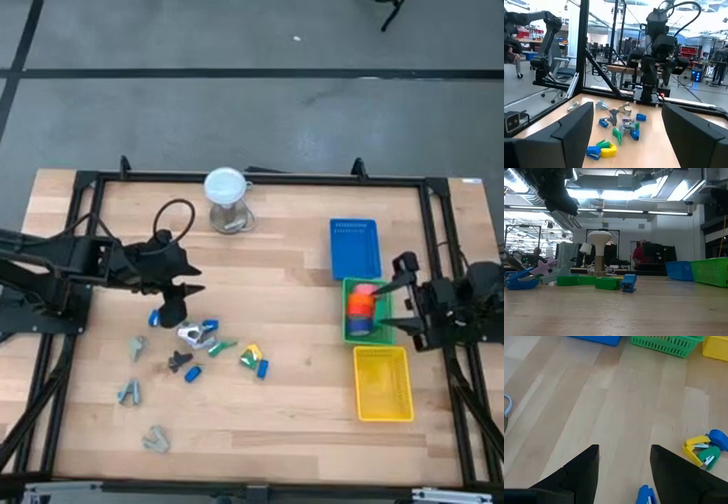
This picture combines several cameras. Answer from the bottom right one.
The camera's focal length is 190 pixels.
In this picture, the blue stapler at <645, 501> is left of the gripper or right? Right.
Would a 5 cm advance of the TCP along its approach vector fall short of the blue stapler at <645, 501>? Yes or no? Yes.
